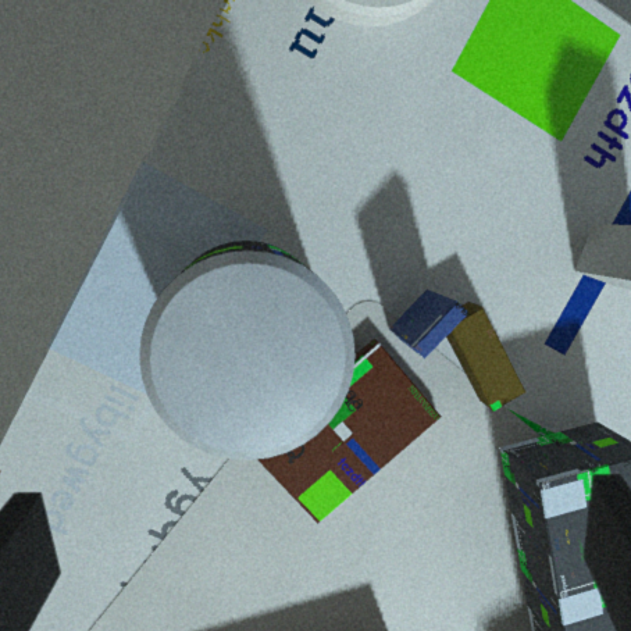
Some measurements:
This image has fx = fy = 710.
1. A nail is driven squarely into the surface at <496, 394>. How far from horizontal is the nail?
89 deg
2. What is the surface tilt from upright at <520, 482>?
0 deg
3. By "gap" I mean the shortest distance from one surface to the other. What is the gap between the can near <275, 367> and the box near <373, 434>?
1.3 centimeters
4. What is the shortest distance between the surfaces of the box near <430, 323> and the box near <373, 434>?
0.9 centimeters
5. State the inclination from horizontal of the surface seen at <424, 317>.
90 deg
